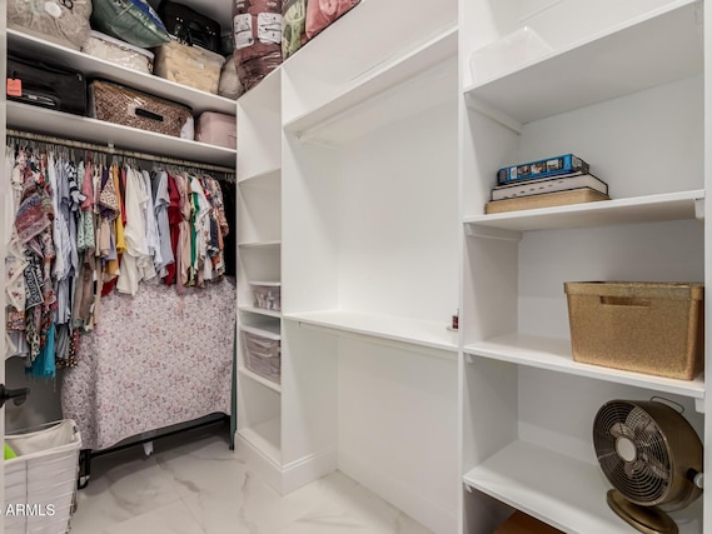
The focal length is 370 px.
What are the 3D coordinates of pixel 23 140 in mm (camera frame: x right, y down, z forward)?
(-1616, -615, 1868)

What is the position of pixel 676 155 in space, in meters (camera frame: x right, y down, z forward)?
(0.89, -0.31, 1.02)

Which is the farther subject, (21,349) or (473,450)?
(21,349)

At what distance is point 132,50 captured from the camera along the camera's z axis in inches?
80.2

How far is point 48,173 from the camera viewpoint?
1833mm

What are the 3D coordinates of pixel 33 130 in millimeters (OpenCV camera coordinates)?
(-1632, -691, 1944)

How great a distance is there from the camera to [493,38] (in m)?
1.27

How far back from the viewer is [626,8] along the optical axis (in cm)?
111

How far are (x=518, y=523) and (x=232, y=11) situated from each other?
2.91 m

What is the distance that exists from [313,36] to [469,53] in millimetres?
953

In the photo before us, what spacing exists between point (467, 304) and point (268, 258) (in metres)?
1.65

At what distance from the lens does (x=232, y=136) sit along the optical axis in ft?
7.89

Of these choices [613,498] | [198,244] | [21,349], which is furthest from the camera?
[198,244]

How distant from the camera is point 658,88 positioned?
1042 millimetres

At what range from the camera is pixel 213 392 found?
238 centimetres

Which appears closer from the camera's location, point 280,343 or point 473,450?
point 473,450

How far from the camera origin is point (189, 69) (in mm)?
2237

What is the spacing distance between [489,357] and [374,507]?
124 centimetres

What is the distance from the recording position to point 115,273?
2.00 metres

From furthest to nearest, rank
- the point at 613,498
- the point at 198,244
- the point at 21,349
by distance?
the point at 198,244 → the point at 21,349 → the point at 613,498

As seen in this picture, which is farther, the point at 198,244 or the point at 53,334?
the point at 198,244

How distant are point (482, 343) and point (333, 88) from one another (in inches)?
61.5

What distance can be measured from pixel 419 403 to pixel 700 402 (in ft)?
3.78
